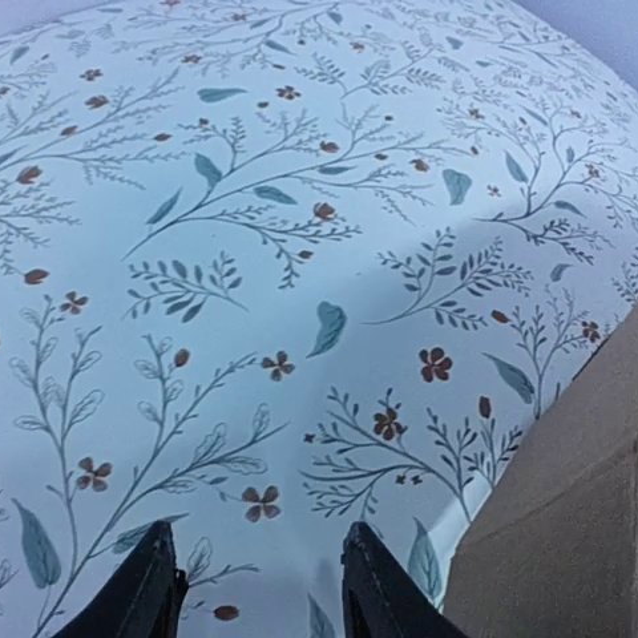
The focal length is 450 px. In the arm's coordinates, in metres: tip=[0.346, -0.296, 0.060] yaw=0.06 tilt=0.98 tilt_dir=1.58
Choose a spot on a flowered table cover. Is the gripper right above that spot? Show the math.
Flowered table cover: pixel (250, 273)
Going straight down, the gripper lands at: (248, 550)
Error right in the image ≈ 0.000 m
Error up in the image ≈ 0.117 m
Image right, in the arm's axes = (cos(yaw), sin(yaw)) = (cos(0.06), sin(0.06)) = (0.998, 0.060)
Image up, in the arm's axes = (-sin(yaw), cos(yaw)) = (-0.060, 0.998)
Move = error right × image right + error up × image up = 0.000 × (0.998, 0.060) + 0.117 × (-0.060, 0.998) = (-0.007, 0.117) m
New position = tip + move = (0.346, -0.296) + (-0.007, 0.117) = (0.339, -0.179) m
Distance to move = √((-0.007)² + 0.117²) = 0.117 m
Lined up (within 0.02 m)? 0.117 ≥ 0.02, so no
